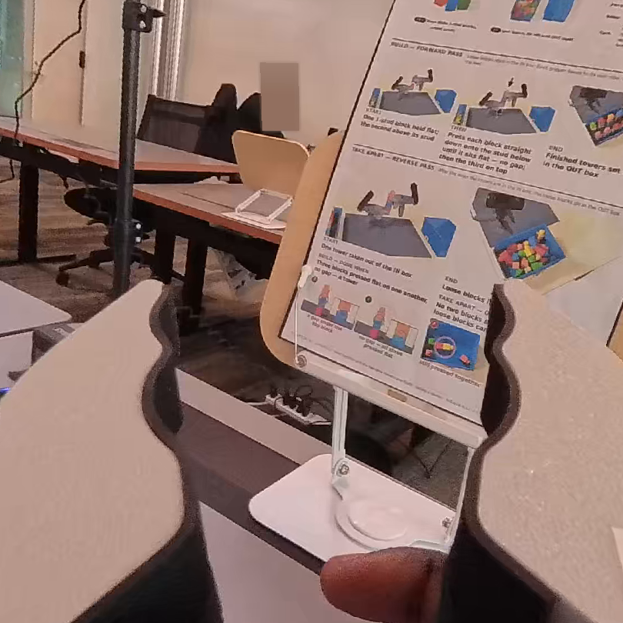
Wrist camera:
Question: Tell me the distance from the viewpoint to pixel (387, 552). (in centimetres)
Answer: Roughly 12.9 centimetres.

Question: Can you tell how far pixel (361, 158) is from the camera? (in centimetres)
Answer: Roughly 58.3 centimetres.

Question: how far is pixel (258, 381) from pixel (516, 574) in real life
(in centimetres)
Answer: Roughly 247.3 centimetres.

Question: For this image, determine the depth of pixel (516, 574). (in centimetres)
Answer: Roughly 6.6 centimetres.

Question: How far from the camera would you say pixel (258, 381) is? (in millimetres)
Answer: Roughly 2514 millimetres.

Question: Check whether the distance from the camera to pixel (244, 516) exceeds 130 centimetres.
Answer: No.

